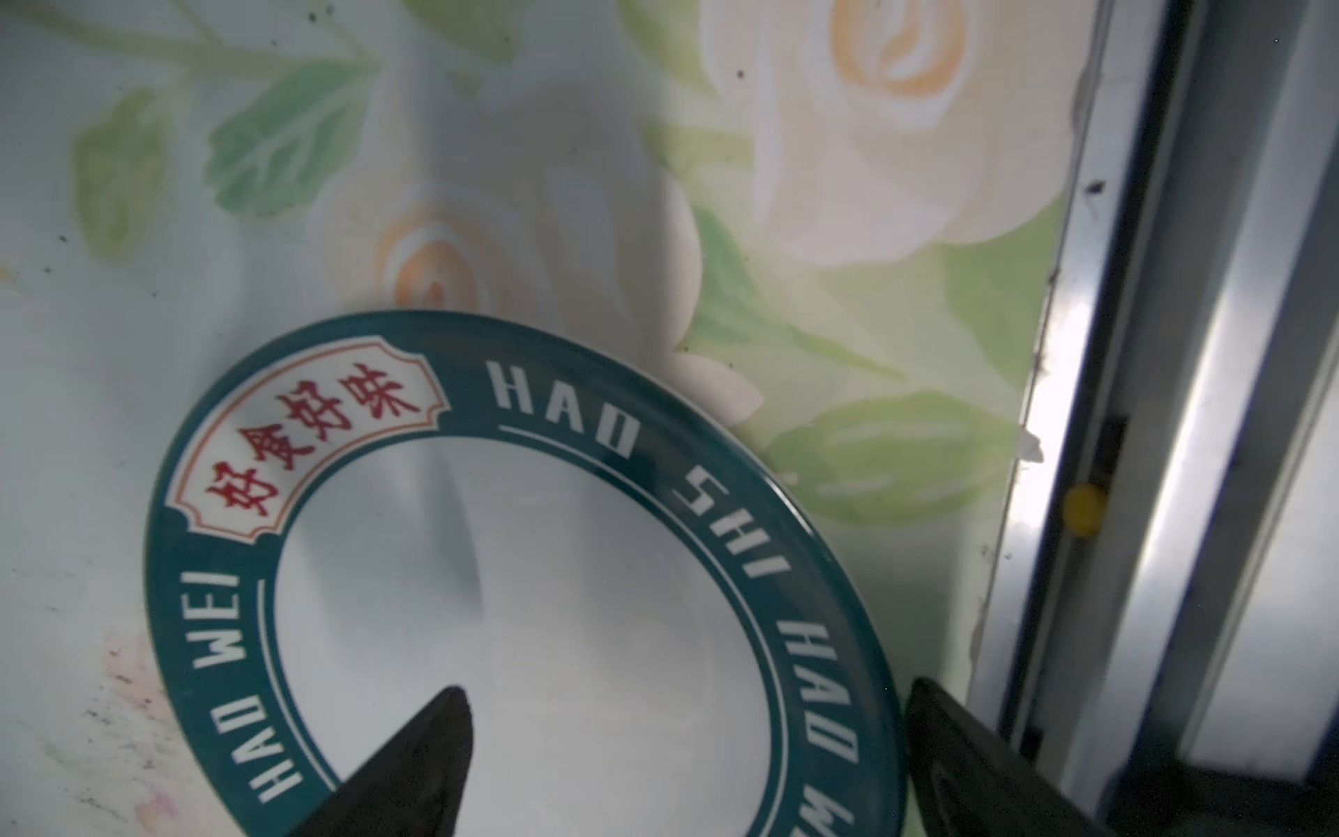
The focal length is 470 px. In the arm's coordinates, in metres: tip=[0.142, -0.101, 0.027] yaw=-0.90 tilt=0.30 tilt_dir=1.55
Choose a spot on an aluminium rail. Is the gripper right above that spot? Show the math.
Aluminium rail: at (1160, 434)
Going straight down, the gripper lands at: (692, 641)
Offset right in the picture ≈ 0.082 m
Offset up in the picture ≈ 0.052 m
Picture right, in the arm's axes = (cos(yaw), sin(yaw)) = (cos(-0.90), sin(-0.90)) = (0.622, -0.783)
Picture up, in the arm's axes = (-sin(yaw), cos(yaw)) = (0.783, 0.622)
Move = offset right × picture right + offset up × picture up = 0.082 × (0.622, -0.783) + 0.052 × (0.783, 0.622) = (0.092, -0.032) m
Goal = tip + move = (0.142, -0.101) + (0.092, -0.032) = (0.234, -0.133) m
Distance to move = √(0.092² + (-0.032)²) = 0.097 m
Lined up (within 0.02 m)? 0.097 ≥ 0.02, so no
